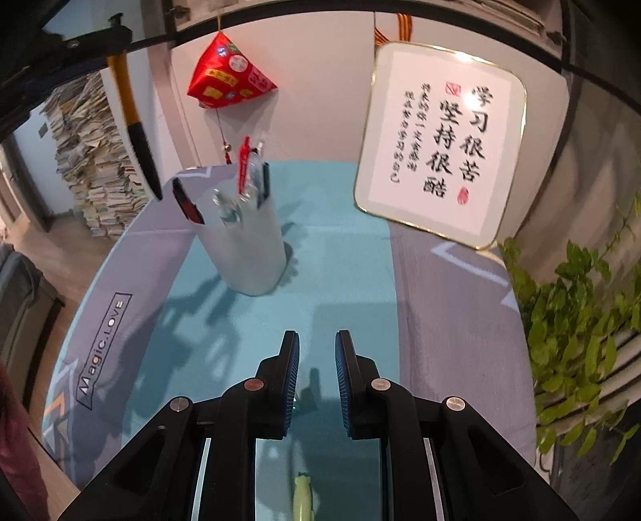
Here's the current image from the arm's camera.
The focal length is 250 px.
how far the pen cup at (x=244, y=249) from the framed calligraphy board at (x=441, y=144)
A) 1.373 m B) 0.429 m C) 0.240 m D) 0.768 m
C
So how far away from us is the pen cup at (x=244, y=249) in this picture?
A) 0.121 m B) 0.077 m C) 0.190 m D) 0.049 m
C
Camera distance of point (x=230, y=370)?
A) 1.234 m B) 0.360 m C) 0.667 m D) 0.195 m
D
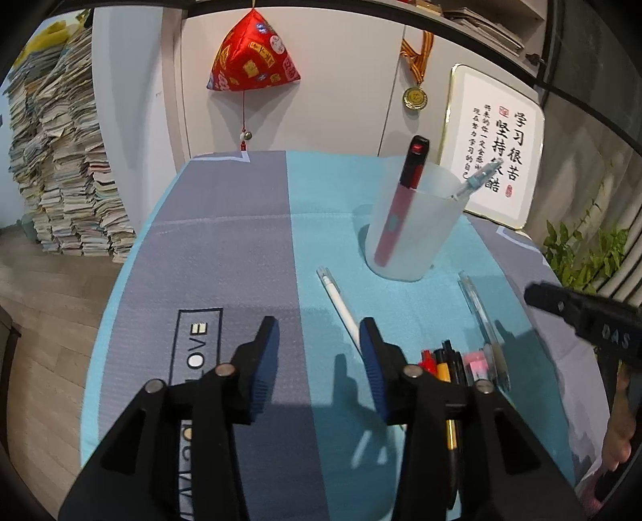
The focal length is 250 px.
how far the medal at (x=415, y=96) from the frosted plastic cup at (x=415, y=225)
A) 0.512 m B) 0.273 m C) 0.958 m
A
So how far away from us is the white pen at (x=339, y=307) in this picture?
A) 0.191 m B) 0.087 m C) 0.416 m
A
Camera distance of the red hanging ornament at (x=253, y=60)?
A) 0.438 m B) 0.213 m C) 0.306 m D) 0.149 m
C
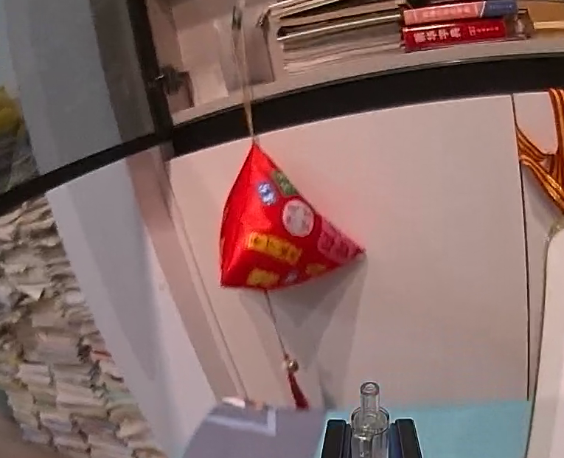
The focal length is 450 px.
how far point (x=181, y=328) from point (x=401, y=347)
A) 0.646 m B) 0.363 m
B
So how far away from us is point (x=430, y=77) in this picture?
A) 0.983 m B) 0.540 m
B
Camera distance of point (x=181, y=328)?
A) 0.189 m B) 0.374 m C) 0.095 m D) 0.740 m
D
